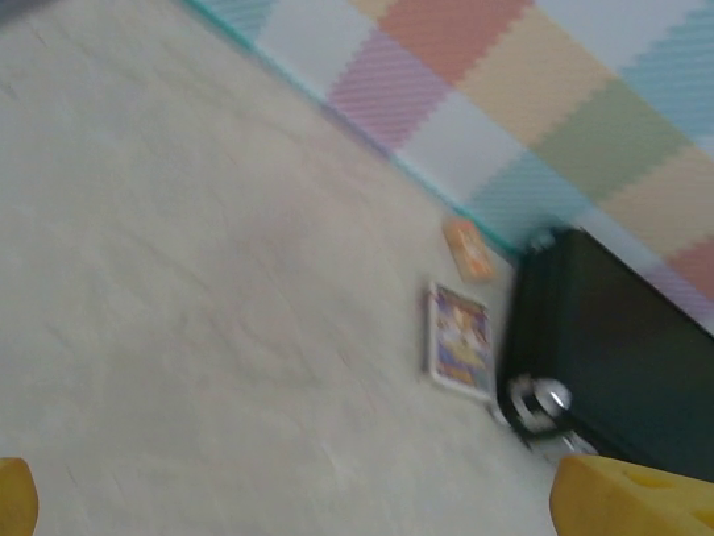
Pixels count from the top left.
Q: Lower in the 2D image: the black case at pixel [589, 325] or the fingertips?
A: the fingertips
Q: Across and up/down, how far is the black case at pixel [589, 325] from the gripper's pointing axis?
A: right: 24.0 centimetres / down: 13.2 centimetres
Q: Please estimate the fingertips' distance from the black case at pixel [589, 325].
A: 39.7 centimetres
